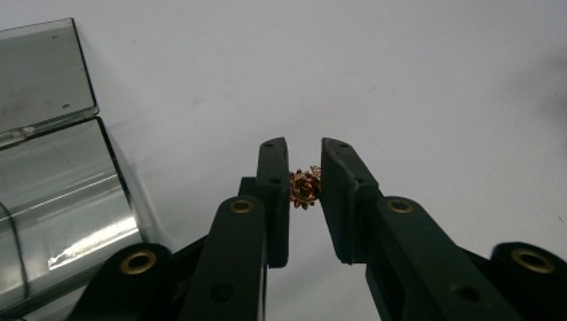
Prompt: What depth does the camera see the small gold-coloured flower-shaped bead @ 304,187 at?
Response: 102 millimetres.

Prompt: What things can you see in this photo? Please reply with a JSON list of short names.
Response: ["black gripper", "small gold-coloured ornament", "clear container", "white surface"]

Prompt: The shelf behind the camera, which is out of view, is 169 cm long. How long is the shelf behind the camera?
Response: 169 cm

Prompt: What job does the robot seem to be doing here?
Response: The gripper seems to be picking up or moving a small gold-coloured ornament.

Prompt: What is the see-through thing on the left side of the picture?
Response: a clear container

